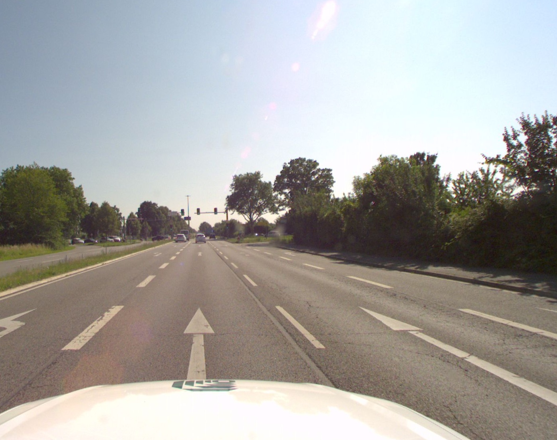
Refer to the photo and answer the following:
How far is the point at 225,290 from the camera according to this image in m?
10.4

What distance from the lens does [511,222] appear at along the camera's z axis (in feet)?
53.0

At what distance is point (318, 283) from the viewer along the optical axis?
12.2 m

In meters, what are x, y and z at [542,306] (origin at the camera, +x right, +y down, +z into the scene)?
(5.25, 1.79, 9.27)

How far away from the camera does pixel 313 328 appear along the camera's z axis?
643cm

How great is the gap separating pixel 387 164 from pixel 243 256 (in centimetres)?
1031

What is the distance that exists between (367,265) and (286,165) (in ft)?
140

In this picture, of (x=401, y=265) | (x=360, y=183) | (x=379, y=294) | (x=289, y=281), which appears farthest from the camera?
(x=360, y=183)

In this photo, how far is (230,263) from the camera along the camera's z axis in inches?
775

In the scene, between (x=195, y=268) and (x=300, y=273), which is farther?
(x=195, y=268)

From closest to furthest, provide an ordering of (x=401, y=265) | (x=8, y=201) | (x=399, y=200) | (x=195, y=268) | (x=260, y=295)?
(x=260, y=295) < (x=195, y=268) < (x=401, y=265) < (x=399, y=200) < (x=8, y=201)

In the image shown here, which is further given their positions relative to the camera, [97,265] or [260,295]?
[97,265]

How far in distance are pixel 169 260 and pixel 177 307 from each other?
47.3 feet

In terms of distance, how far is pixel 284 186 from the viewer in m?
57.8

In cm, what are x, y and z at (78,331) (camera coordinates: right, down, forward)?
(-318, 175, 561)

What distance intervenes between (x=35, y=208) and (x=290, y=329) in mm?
60368

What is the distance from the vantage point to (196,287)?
34.8 feet

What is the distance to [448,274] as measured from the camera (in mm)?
14797

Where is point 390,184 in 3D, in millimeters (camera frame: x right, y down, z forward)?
(5744, -1855, 22921)

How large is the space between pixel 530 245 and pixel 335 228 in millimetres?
18025

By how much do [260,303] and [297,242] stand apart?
36.5 meters

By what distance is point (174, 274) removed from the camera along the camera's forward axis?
14036 millimetres

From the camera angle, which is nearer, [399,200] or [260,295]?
[260,295]
